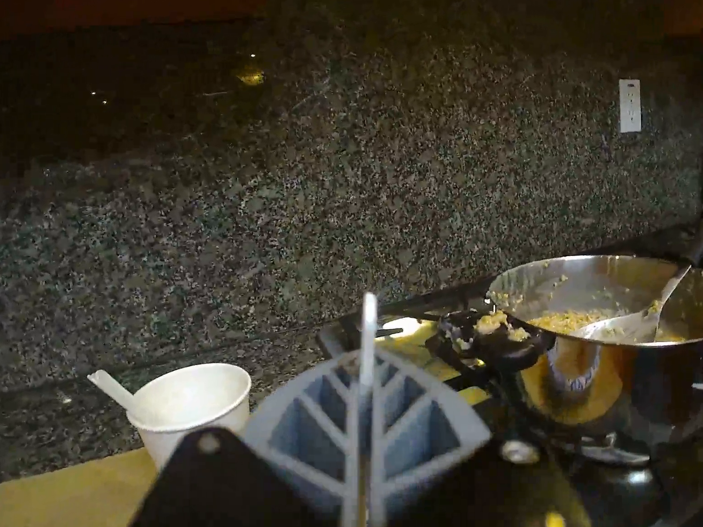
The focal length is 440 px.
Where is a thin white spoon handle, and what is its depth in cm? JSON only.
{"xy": [101, 378], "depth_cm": 27.6}
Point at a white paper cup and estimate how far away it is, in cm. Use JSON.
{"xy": [194, 397], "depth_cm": 33.8}
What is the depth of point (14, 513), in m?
0.31
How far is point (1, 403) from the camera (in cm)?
50.7
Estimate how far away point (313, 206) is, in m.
0.66
